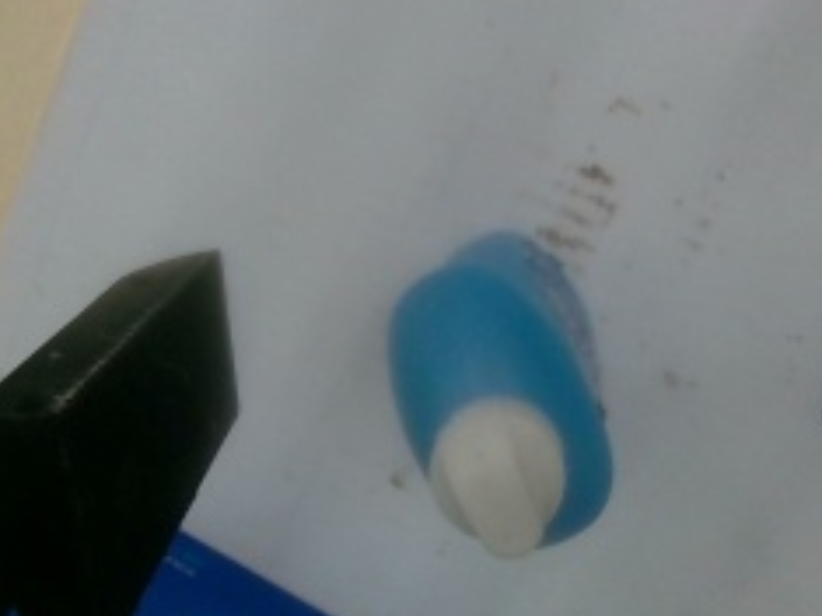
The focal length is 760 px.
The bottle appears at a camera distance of 20 cm.
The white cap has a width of 3 cm.
